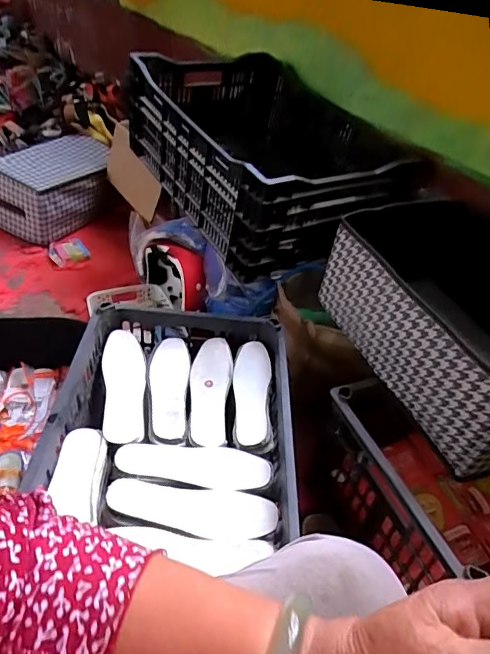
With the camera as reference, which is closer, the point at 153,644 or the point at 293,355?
the point at 153,644

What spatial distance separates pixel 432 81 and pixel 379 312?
76.1 cm

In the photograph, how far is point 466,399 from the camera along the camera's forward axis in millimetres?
634

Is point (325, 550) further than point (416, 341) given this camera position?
No

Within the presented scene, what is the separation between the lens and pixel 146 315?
0.902 meters

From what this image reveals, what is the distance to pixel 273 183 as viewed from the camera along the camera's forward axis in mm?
814

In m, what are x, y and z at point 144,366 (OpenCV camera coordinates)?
(-0.182, 0.071, 0.868)

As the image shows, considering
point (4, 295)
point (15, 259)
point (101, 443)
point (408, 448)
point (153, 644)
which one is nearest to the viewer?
point (153, 644)

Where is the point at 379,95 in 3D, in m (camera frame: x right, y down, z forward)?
(0.319, -0.547, 1.135)

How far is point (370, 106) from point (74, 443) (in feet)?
3.324

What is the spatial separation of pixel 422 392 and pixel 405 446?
24.9 cm

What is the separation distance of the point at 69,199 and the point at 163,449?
1.084 meters

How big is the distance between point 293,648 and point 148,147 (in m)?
1.225

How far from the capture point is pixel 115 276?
4.626 feet

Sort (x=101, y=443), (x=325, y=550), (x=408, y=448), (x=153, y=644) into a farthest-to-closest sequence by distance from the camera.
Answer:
1. (x=408, y=448)
2. (x=101, y=443)
3. (x=325, y=550)
4. (x=153, y=644)

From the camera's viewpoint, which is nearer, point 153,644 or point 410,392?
point 153,644

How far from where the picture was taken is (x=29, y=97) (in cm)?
207.5

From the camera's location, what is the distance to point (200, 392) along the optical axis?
0.828 m

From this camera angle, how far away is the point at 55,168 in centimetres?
161.3

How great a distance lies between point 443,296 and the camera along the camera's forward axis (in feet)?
3.502

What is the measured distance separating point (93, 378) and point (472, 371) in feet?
1.974

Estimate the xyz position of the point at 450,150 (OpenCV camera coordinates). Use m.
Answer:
(0.397, -0.341, 0.925)

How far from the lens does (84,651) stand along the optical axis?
24.1cm
